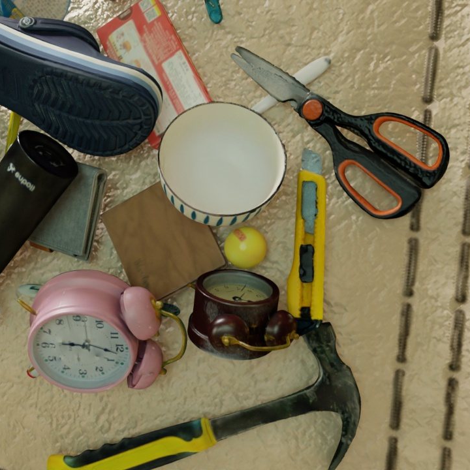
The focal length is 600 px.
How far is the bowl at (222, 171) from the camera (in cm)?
56.4
